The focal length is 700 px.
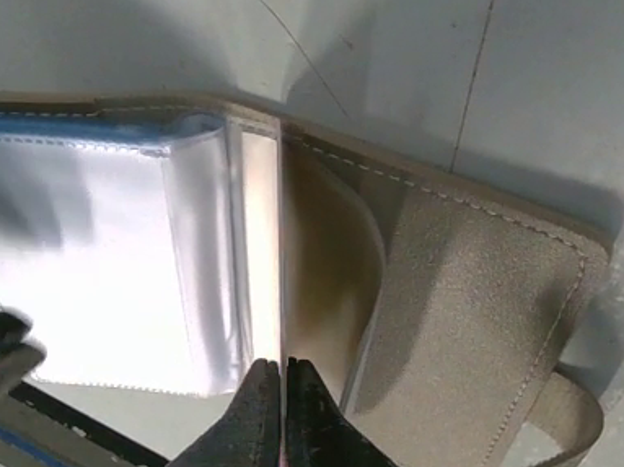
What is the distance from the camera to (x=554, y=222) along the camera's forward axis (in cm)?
12.0

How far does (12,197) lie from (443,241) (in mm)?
92

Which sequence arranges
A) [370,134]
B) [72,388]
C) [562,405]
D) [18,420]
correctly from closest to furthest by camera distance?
[370,134] < [562,405] < [72,388] < [18,420]

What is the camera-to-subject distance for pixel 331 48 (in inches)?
4.73

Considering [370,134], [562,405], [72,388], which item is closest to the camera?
[370,134]

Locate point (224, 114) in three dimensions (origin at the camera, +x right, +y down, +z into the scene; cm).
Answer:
(-1.8, -2.3, 14.1)

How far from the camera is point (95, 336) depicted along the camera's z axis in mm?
185

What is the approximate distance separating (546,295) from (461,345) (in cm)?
2.5

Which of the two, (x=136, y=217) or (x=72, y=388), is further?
(x=72, y=388)

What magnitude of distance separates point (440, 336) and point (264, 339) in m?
0.05

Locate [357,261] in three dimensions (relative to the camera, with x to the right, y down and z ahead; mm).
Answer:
(9, 6, 147)

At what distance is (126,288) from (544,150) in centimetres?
10.3

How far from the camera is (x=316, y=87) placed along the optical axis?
0.13 m

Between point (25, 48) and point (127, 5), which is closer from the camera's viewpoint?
point (127, 5)

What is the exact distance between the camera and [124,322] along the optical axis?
18.0cm

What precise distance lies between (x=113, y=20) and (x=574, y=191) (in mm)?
91

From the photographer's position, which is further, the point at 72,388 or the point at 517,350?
the point at 72,388

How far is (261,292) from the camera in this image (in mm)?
172

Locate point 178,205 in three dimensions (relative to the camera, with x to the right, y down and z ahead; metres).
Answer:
(-0.029, -0.006, 0.150)

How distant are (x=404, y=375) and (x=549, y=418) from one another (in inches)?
1.31

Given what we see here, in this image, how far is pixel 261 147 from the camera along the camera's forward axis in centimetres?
14.2

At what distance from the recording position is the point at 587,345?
138 millimetres

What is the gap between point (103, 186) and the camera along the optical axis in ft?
0.48
